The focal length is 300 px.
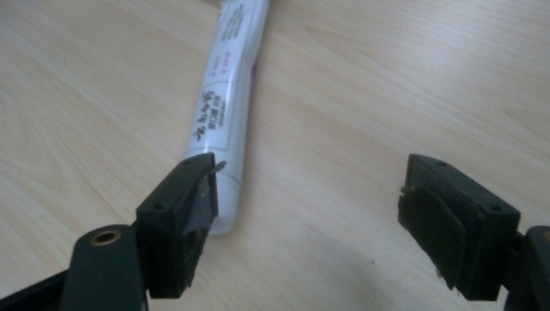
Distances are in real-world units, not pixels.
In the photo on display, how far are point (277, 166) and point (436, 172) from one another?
99 mm

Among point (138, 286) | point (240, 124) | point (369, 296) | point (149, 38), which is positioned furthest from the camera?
point (149, 38)

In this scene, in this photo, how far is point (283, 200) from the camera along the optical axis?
6.33 inches

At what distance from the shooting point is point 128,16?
261 millimetres

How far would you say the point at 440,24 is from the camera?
0.23m

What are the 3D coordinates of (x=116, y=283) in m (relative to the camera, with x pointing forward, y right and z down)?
(0.052, -0.027, 0.022)

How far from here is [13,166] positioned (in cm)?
18.7

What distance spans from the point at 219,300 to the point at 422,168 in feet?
0.34

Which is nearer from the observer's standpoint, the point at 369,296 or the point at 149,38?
the point at 369,296

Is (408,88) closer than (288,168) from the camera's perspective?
No

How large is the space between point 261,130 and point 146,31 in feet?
0.47

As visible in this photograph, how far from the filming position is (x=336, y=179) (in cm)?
16.5

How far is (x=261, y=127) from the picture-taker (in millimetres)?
187

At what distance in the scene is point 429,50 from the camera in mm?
210

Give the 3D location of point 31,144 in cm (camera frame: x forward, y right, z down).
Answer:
(19.5, -15.5, -0.7)

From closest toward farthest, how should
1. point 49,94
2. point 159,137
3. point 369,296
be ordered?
point 369,296, point 159,137, point 49,94

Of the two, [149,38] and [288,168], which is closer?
[288,168]

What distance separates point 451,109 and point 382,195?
7.6 centimetres

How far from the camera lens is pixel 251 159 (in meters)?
0.17

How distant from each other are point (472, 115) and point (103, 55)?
0.27 metres

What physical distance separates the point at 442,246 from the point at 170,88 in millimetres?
190

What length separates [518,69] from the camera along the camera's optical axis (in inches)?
7.65

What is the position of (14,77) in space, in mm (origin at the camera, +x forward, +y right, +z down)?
(231, -196, -59)
